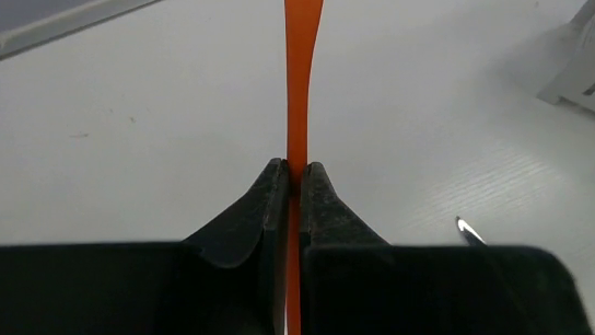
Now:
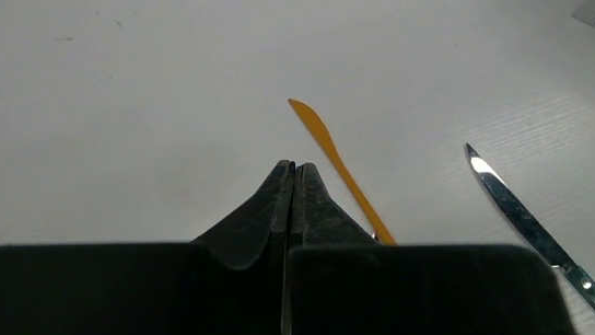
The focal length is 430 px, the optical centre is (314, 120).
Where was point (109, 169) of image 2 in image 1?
hidden
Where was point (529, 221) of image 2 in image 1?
hidden
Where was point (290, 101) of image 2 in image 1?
hidden
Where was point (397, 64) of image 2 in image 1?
[389, 146]
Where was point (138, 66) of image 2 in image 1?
[151, 158]
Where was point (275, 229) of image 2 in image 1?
on the gripper
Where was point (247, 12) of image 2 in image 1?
[251, 104]
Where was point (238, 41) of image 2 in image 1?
[244, 131]
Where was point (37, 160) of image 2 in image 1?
hidden
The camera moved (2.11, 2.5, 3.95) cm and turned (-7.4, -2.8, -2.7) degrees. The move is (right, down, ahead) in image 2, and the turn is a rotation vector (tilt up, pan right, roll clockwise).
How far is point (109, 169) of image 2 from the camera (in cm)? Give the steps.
In image 1: hidden, so can't triangulate
Depth: about 37.1 cm
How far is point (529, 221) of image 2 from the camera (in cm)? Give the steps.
In image 1: hidden, so can't triangulate
Depth: about 33.2 cm
